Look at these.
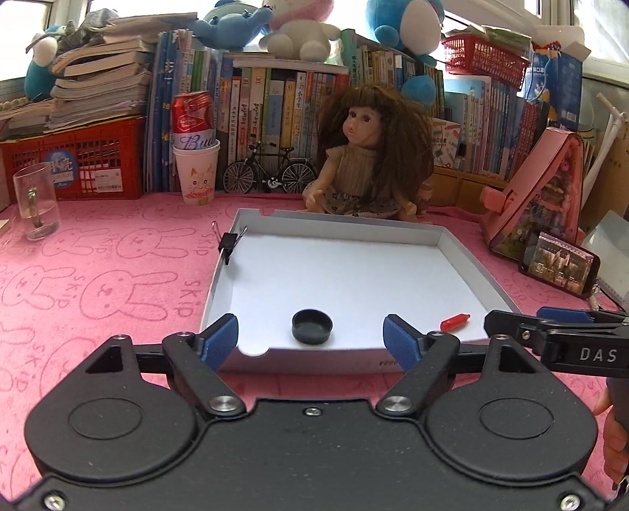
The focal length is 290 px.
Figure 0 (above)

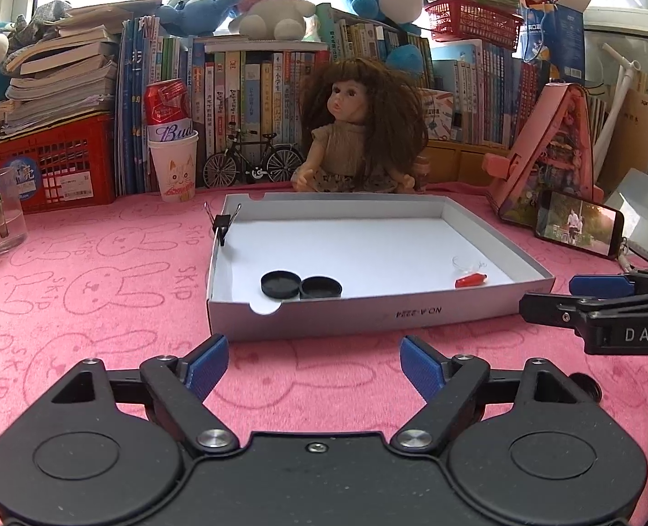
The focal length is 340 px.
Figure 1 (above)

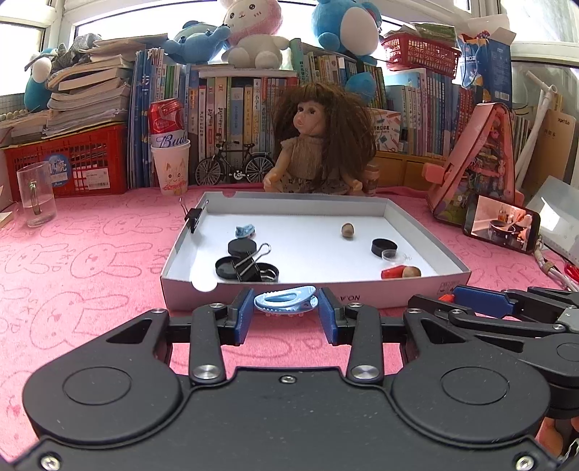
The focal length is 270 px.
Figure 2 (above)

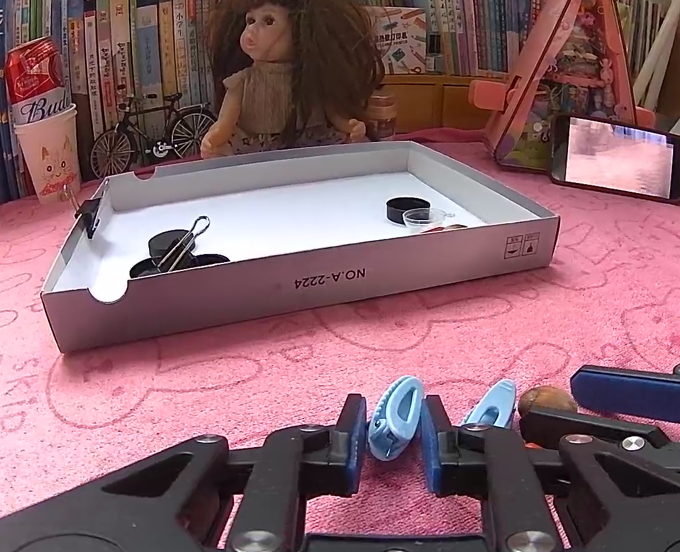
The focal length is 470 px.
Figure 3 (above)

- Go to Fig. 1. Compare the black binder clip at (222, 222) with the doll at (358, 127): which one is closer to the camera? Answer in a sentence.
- Depth-wise, of the black binder clip at (222, 222) and the doll at (358, 127), the nearer is the black binder clip.
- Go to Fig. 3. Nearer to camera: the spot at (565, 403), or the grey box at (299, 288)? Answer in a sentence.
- Looking at the spot at (565, 403) and the grey box at (299, 288), the camera sits closer to the spot at (565, 403).
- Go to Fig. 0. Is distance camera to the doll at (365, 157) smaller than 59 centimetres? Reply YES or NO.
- YES
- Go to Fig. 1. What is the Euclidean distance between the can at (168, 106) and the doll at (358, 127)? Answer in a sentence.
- Measured point to point, the can at (168, 106) and the doll at (358, 127) are 27.2 centimetres apart.
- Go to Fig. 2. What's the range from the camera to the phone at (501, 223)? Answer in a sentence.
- The phone at (501, 223) has a depth from the camera of 37.3 centimetres.
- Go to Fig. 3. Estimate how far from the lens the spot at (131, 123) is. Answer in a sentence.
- The camera is separated from the spot at (131, 123) by 51.4 centimetres.
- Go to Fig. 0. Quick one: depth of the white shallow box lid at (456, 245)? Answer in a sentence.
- The white shallow box lid at (456, 245) appears at a camera distance of 37.5 centimetres.
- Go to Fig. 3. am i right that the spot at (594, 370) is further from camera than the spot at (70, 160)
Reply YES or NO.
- NO
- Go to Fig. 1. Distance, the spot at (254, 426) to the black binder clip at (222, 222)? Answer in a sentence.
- The distance separating the spot at (254, 426) and the black binder clip at (222, 222) is roughly 20.4 centimetres.
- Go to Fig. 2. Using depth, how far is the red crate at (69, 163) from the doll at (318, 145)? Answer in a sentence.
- The doll at (318, 145) lies at a distance from the red crate at (69, 163) of about 53.5 centimetres.
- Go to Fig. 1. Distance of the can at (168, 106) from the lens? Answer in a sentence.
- The can at (168, 106) appears at a camera distance of 39.2 centimetres.
